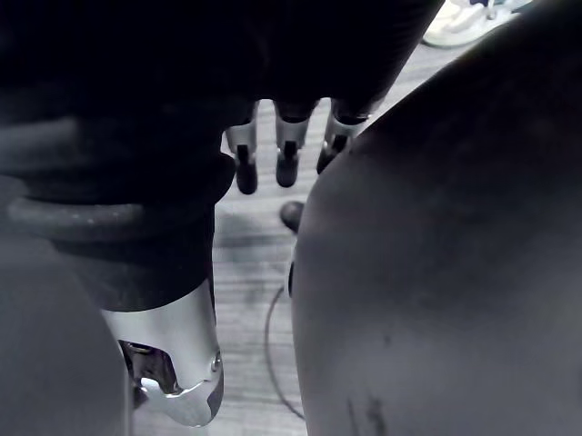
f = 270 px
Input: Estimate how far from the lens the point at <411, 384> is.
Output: about 9.1 cm
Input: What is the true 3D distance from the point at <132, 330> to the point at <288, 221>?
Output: about 53.0 cm
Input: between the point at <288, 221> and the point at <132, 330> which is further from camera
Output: the point at <288, 221>
